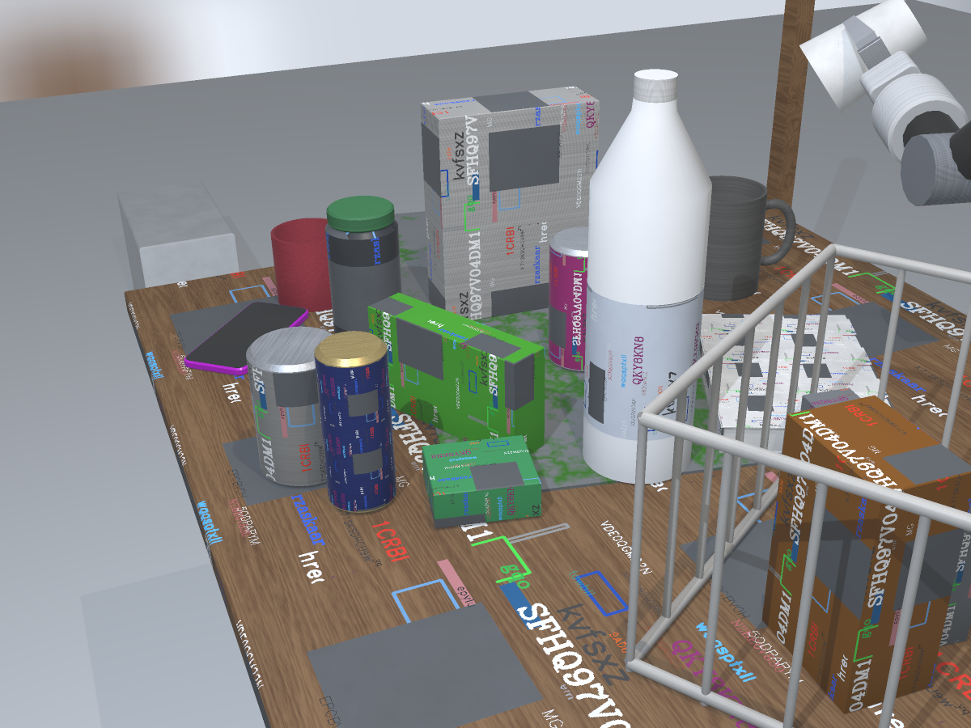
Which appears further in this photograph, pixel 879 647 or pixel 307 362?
pixel 307 362

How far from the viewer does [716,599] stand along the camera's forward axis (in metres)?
0.657

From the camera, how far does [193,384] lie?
1.065m

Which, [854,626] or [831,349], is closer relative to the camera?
[854,626]

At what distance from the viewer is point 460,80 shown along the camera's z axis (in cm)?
520.6

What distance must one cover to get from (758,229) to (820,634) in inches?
22.69

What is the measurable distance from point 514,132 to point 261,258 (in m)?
2.412

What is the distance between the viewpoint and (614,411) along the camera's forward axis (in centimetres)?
88.0

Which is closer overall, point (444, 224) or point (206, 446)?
point (206, 446)

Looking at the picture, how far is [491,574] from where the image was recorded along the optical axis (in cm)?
81.1

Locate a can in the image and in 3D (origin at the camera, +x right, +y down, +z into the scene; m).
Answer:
(287, 405), at (-0.150, 0.032, 0.872)

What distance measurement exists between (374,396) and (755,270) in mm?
534

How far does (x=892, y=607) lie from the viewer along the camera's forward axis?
0.658 meters

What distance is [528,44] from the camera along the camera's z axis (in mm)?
5814

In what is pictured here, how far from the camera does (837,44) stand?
119.0 centimetres

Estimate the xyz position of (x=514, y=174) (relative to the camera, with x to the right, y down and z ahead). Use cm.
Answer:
(2.8, -18.4, 111.1)

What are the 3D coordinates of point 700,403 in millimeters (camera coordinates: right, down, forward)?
(190, 35, 1013)

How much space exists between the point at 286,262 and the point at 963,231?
2.859 meters
